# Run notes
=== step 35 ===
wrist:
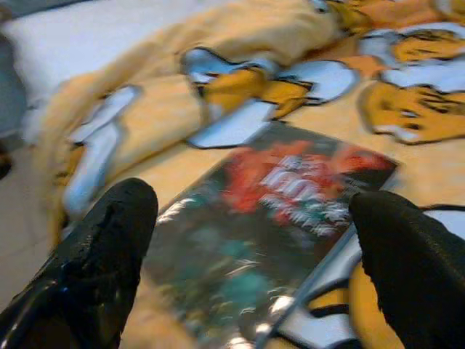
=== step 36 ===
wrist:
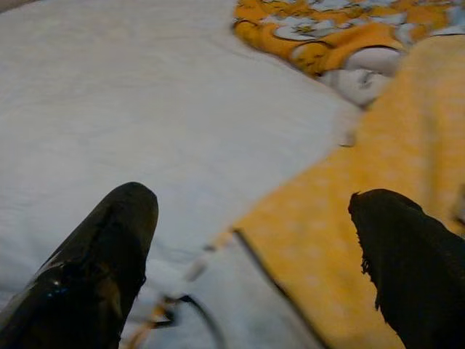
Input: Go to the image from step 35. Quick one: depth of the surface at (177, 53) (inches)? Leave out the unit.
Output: 15.9
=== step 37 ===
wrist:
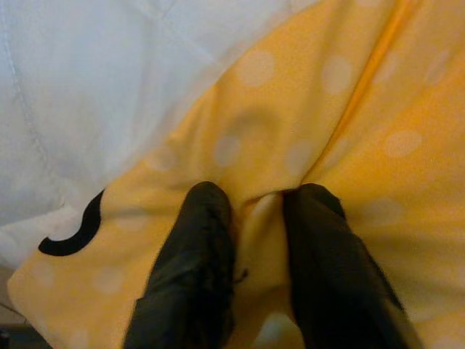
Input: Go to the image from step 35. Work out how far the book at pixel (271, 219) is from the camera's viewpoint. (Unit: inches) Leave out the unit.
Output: 9.5
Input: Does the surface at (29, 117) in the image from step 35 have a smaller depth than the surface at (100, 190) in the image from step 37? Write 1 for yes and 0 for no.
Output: 0
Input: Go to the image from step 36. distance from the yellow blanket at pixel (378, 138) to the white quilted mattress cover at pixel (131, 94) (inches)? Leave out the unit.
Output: 15.5
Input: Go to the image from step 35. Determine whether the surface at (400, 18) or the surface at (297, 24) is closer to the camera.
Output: surface at (297, 24)
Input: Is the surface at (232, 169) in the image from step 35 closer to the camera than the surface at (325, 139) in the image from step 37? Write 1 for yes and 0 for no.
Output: 0
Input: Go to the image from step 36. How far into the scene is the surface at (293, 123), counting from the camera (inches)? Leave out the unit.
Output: 16.8
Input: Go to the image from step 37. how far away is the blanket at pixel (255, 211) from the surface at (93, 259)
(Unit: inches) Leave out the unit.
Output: 2.4
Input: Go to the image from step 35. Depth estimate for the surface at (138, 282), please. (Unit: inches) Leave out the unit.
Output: 3.2
